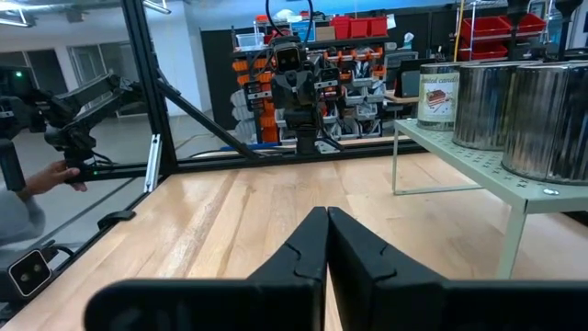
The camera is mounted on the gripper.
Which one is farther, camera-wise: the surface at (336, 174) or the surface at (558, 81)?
surface at (336, 174)
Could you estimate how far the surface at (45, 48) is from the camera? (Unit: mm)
3926
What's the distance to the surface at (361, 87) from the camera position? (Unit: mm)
2268
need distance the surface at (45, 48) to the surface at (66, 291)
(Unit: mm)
4990
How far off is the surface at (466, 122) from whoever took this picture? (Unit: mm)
325
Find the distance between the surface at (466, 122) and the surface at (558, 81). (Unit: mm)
115
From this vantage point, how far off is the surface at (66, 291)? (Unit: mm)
365
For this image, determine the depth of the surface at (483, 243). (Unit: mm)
380
